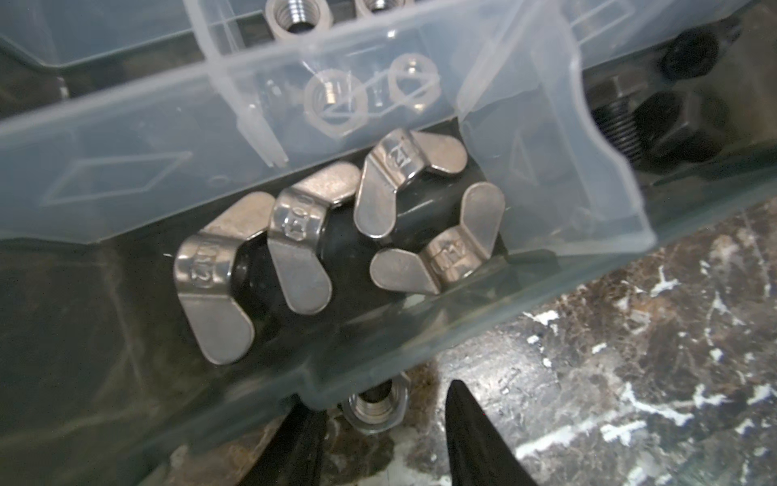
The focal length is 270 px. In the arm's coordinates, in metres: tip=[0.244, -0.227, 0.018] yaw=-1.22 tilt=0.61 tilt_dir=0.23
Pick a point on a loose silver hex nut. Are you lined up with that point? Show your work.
Loose silver hex nut: at (375, 410)
Spot straight below the gripper: (382, 394)
Gap right in the image ~ -0.003 m
Gap up in the image ~ -0.004 m
Image right, in the arm's axes = (cos(yaw), sin(yaw)) = (cos(-1.22), sin(-1.22)) = (0.344, -0.939)
Image up, in the arm's axes = (-sin(yaw), cos(yaw)) = (0.939, 0.344)
Move = gap right * image right + gap up * image up = -0.003 * (0.344, -0.939) + (-0.004) * (0.939, 0.344) = (-0.005, 0.001) m
Target = tip + move = (0.244, -0.227) + (-0.005, 0.001) = (0.239, -0.226) m
Distance to move = sqrt((-0.005)**2 + 0.001**2) = 0.005 m
Lined up (within 0.02 m)? 0.005 < 0.02, so yes
